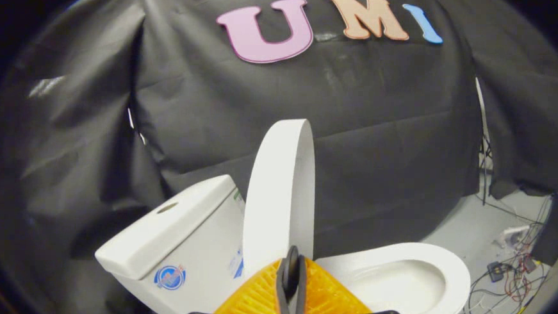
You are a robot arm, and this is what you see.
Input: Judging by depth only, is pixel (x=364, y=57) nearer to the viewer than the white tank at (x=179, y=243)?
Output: no
